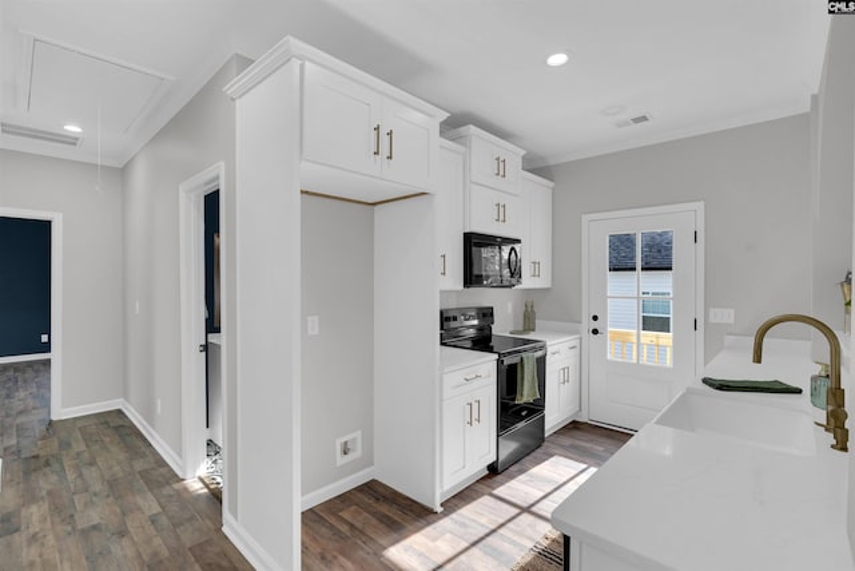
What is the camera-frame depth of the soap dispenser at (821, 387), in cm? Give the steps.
Edge pixels: (823, 364), (817, 408)
Physical span across the line of sight ≈ 14.8 cm
Span in pixels = √((823 − 817)² + (408 − 364)²) = 44 px
Focal length ≈ 420 px
Distance from the camera = focal length × physical span / span in pixels = 420 × 14.8 / 44 = 141.3 cm
